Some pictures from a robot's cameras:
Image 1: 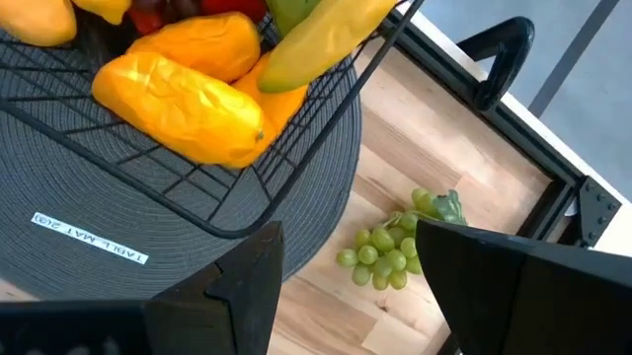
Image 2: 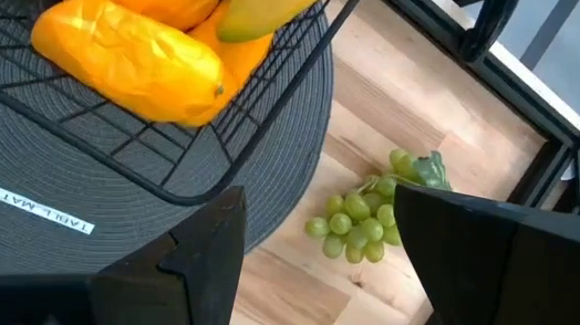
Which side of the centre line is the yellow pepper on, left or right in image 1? left
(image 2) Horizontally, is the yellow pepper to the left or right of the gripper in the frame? left
